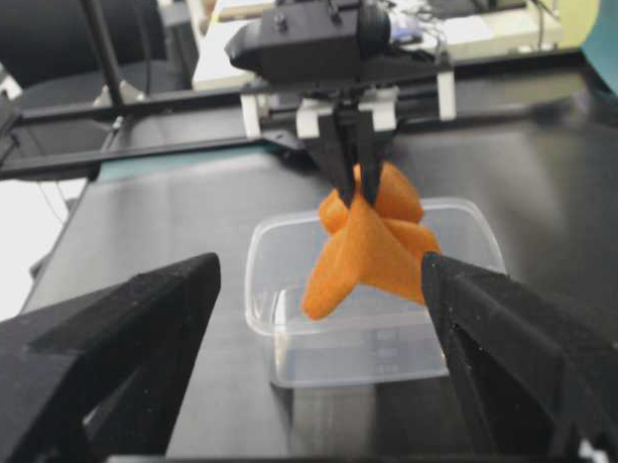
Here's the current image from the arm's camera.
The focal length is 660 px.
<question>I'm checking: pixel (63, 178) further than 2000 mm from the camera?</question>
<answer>No.</answer>
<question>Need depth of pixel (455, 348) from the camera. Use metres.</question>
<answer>0.132 m.</answer>
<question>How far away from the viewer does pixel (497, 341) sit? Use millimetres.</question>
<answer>104 mm.</answer>
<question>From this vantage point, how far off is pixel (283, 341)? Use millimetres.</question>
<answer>448 mm.</answer>
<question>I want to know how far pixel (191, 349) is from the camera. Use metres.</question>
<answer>0.136 m.</answer>
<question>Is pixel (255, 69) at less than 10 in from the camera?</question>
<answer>No.</answer>
